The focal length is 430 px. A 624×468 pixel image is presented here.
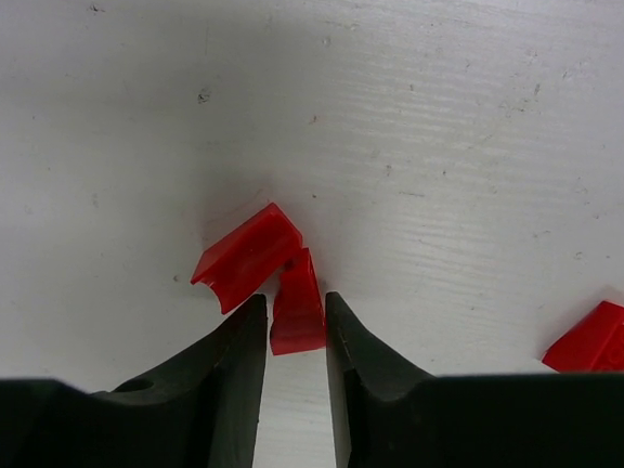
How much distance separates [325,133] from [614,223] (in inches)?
4.04

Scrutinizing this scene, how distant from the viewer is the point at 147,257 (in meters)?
0.146

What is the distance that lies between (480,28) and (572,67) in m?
0.030

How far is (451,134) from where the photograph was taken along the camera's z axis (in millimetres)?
129

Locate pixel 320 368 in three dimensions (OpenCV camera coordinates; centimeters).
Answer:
(0.3, 5.4, 16.9)

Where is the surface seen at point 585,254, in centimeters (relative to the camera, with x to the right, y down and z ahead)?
(9.5, 0.7, 14.8)

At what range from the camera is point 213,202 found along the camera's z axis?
13.7 centimetres

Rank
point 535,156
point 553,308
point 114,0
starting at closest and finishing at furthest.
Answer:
point 114,0, point 535,156, point 553,308

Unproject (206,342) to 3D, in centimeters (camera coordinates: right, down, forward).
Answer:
(-2.4, 2.5, 9.8)

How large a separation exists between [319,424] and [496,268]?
0.326 feet

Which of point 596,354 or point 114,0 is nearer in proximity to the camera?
point 114,0

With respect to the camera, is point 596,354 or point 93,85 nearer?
point 93,85

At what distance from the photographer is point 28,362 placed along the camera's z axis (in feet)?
0.542

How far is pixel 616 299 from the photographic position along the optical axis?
0.514 feet

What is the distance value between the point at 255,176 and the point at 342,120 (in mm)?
32

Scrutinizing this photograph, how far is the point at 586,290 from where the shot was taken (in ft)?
0.508

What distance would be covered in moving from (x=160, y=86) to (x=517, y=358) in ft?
0.529

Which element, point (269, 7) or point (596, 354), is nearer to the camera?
point (269, 7)

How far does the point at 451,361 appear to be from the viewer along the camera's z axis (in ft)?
0.553

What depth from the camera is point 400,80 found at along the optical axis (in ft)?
0.401

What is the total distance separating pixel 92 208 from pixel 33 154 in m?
0.023

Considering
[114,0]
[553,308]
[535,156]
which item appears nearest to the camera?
[114,0]

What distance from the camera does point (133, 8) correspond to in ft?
0.371
